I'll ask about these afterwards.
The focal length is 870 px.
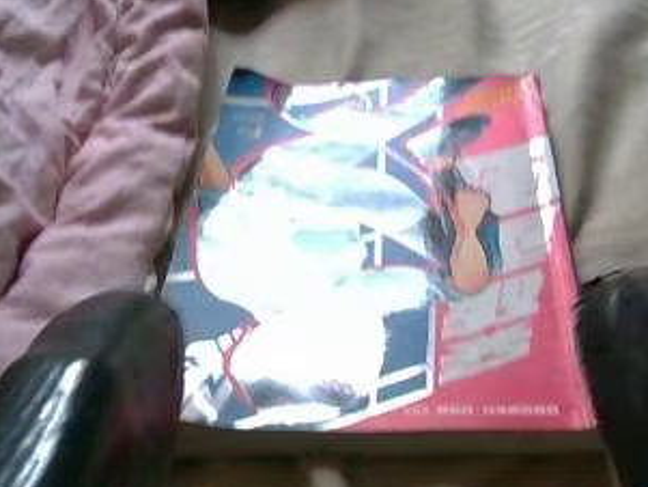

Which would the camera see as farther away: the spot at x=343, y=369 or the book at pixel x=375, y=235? book at pixel x=375, y=235
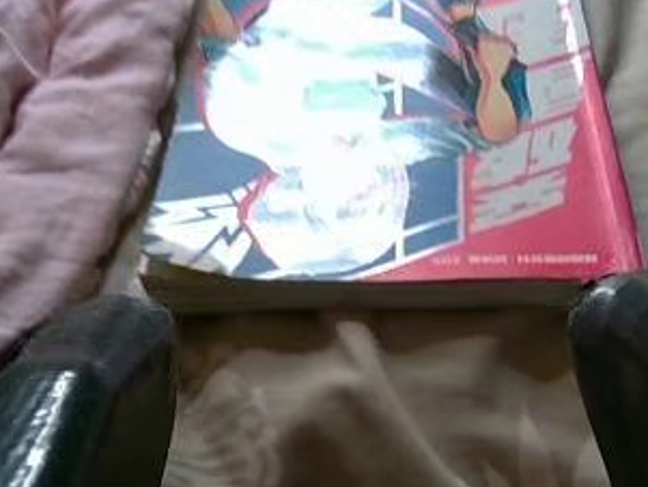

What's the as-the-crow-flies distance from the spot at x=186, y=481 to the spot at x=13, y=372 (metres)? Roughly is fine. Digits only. 0.18
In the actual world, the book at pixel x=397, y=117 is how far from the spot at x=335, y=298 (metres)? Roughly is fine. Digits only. 0.08
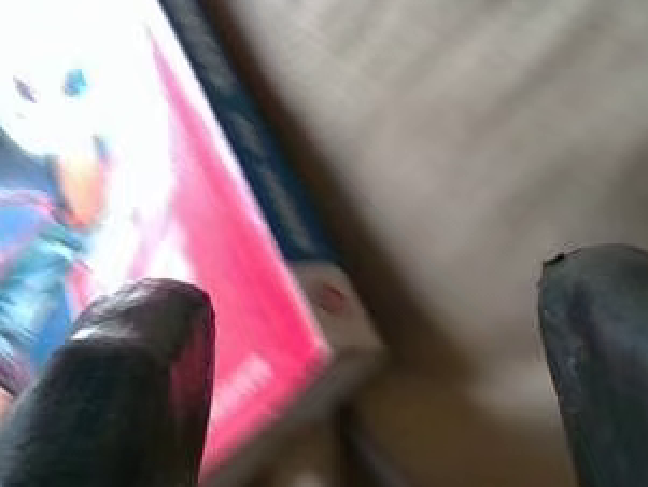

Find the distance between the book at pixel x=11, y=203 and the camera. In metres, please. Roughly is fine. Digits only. 0.21
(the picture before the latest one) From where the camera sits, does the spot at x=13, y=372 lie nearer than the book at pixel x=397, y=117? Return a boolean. true
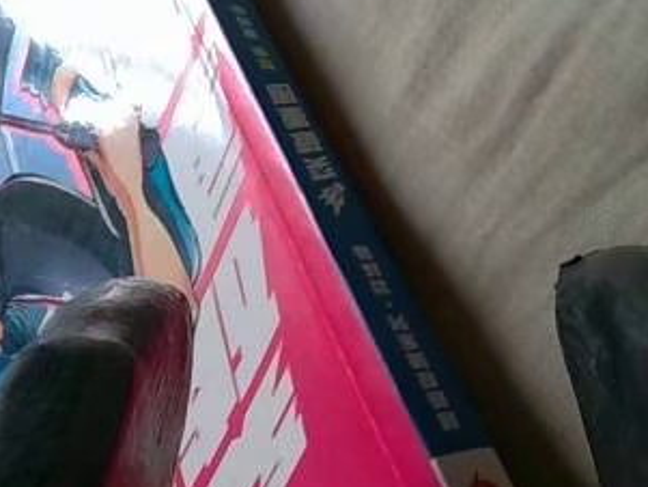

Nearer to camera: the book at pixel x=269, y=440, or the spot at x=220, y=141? book at pixel x=269, y=440
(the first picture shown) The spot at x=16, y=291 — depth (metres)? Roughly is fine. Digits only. 0.31
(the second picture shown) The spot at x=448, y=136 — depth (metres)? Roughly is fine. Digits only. 0.29
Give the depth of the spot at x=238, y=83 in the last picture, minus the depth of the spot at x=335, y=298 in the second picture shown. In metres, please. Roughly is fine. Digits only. -0.10
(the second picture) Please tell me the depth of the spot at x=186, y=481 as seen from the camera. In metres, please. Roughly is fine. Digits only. 0.24
